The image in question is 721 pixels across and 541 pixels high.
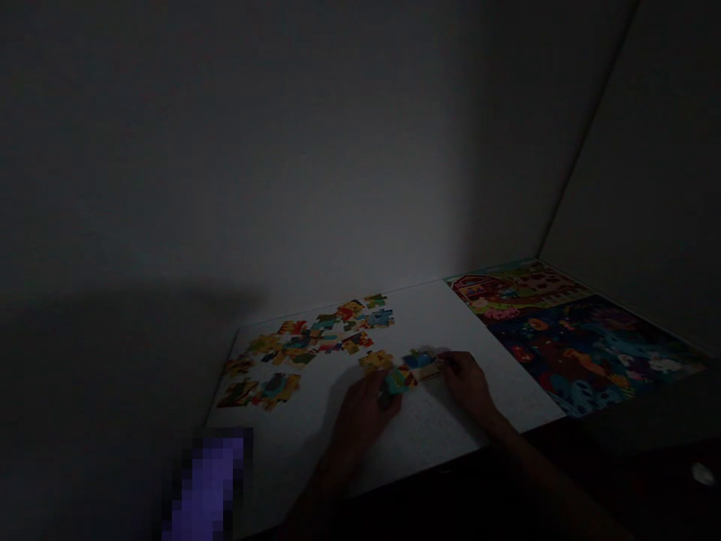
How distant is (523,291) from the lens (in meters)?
0.55

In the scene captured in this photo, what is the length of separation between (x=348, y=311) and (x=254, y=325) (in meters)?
0.26

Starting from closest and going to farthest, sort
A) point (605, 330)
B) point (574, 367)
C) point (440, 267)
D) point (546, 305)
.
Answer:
point (574, 367) < point (605, 330) < point (546, 305) < point (440, 267)

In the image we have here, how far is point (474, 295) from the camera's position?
58.0 centimetres

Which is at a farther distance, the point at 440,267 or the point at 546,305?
the point at 440,267

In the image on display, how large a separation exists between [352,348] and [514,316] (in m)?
0.39

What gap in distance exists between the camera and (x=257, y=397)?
49.0cm

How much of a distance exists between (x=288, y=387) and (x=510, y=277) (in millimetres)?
649

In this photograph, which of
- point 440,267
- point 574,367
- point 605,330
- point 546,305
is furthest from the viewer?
point 440,267

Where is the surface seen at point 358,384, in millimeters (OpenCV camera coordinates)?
(-1, 260, 408)

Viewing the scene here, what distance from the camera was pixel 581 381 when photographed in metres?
0.34

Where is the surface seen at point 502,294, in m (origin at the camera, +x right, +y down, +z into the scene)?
(0.372, 0.086, 0.557)

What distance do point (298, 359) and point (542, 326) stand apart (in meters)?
0.55

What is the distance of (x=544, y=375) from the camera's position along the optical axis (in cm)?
36.6

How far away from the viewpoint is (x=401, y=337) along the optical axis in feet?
1.71

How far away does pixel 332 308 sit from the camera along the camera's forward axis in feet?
2.20

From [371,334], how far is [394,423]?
0.749 ft

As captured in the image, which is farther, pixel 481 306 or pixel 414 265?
pixel 414 265

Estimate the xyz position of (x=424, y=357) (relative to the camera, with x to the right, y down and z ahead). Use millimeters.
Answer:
(130, 234, 457)

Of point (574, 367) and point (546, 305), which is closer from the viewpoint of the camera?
point (574, 367)

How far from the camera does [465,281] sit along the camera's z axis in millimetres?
639

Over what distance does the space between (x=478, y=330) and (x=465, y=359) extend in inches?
5.17

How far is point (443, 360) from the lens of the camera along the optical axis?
1.381ft
